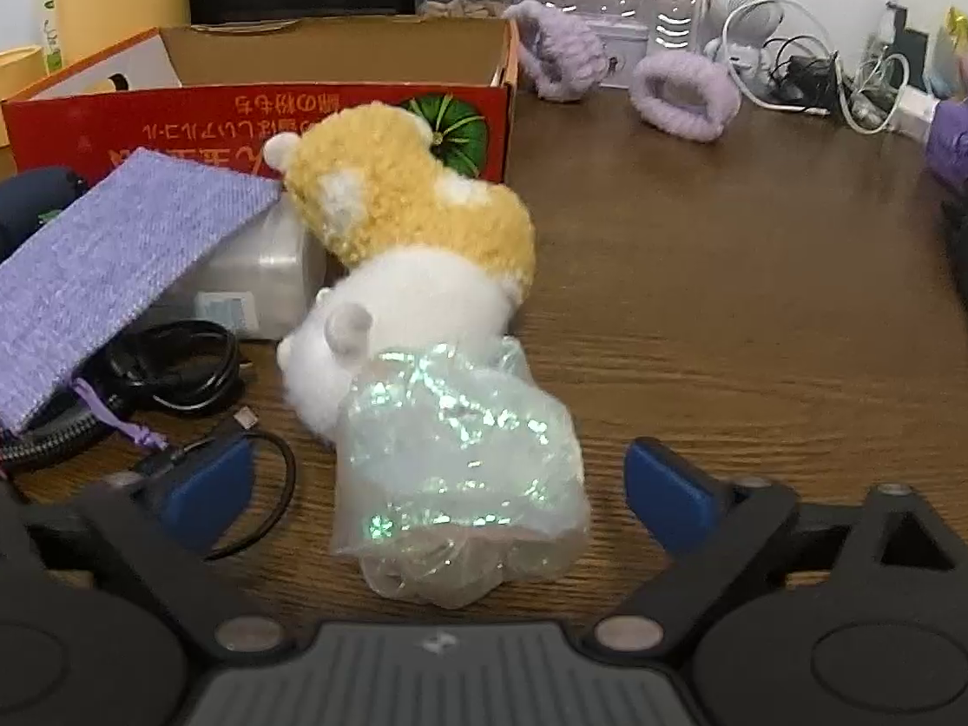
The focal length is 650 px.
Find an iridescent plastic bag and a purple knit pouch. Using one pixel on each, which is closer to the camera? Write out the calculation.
Iridescent plastic bag: pixel (457, 466), depth: about 13.6 cm
Purple knit pouch: pixel (129, 239), depth: about 23.1 cm
Depths: 13.6 < 23.1
Closer: iridescent plastic bag
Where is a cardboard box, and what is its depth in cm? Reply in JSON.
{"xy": [202, 94], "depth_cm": 32.3}
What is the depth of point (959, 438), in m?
0.197
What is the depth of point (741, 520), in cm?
7.8
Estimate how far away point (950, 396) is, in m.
0.219
